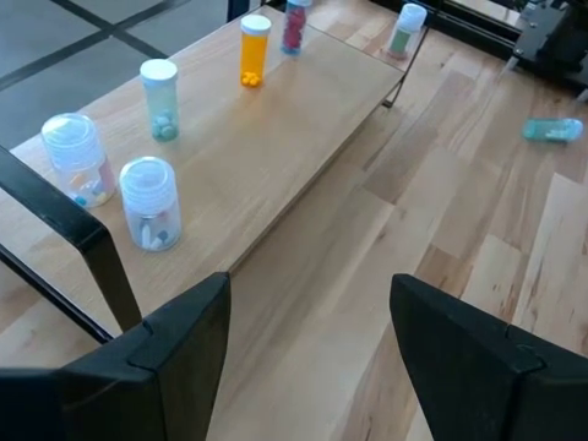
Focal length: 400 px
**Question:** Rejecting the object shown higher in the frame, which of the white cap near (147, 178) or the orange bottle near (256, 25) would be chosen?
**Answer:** the white cap

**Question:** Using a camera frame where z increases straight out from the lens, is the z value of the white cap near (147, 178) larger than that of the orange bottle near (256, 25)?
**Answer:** no

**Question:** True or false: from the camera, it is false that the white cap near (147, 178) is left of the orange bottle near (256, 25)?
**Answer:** false

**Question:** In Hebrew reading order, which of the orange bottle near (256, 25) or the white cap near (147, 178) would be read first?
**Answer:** the orange bottle

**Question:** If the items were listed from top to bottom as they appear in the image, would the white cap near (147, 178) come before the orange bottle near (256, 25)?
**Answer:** no

